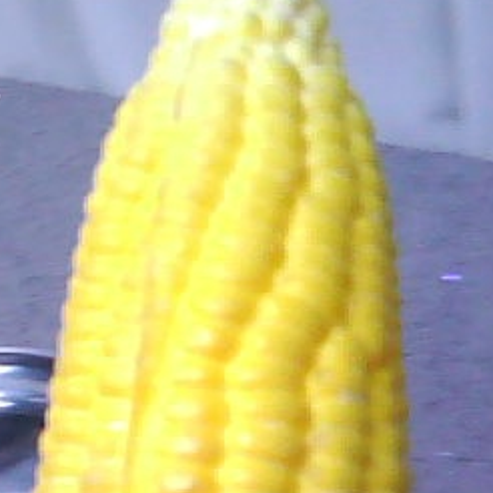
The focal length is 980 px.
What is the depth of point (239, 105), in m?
0.11
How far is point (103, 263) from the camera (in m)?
0.11
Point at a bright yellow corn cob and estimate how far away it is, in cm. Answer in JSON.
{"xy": [225, 483], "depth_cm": 9.2}
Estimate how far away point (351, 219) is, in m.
0.11
